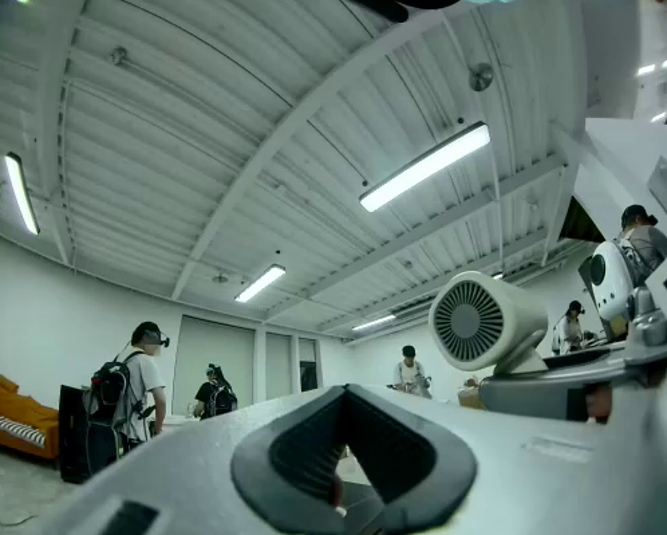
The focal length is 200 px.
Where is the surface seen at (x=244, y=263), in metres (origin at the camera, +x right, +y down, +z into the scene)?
(-1.331, -0.076, 2.890)

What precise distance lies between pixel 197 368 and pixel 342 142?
4282mm

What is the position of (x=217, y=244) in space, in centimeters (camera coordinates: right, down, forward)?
(-153.4, -32.5, 248.5)

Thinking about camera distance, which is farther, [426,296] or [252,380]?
[426,296]

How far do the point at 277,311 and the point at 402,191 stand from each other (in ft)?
11.37

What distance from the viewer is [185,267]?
2524mm

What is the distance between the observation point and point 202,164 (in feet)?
5.26

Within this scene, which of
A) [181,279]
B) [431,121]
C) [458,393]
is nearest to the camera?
[431,121]

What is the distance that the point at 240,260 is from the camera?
283.6 centimetres

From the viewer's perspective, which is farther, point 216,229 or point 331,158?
point 216,229

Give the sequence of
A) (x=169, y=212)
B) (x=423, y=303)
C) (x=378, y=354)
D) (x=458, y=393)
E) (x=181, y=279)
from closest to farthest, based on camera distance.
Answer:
1. (x=169, y=212)
2. (x=181, y=279)
3. (x=458, y=393)
4. (x=423, y=303)
5. (x=378, y=354)

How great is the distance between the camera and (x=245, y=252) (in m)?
2.71

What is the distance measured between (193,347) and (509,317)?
4.51 metres

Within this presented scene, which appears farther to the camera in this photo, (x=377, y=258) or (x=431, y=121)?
(x=377, y=258)

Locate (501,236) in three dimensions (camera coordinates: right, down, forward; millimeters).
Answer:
(2528, -524, 2517)

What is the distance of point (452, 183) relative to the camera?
6.761ft

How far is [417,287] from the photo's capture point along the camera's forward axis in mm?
4113

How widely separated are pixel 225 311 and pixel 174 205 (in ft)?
8.24

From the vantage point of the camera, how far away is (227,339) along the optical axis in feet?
12.69

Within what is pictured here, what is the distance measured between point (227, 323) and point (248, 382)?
1375mm

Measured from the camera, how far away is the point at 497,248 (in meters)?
3.18

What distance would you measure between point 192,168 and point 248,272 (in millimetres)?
1819

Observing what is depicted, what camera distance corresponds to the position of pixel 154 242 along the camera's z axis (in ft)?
7.34
